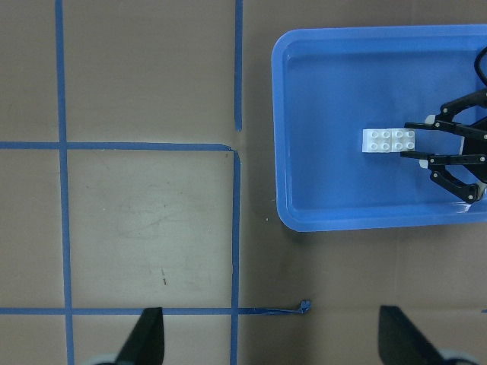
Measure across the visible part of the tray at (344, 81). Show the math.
Real size: about 26.5 cm
Opposite edges: (378, 28), (384, 227)
Size in pixels = sqrt((384 - 378)^2 + (227 - 28)^2) = 199 px
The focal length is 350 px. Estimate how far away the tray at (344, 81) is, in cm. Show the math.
Depth = focal length * real size / size in pixels = 350 * 26.5 / 199 = 46.6 cm
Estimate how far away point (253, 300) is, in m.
0.522
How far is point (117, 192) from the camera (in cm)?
50.0
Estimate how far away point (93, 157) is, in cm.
49.4
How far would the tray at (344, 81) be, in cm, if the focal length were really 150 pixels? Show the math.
Depth = focal length * real size / size in pixels = 150 * 26.5 / 199 = 20.0 cm
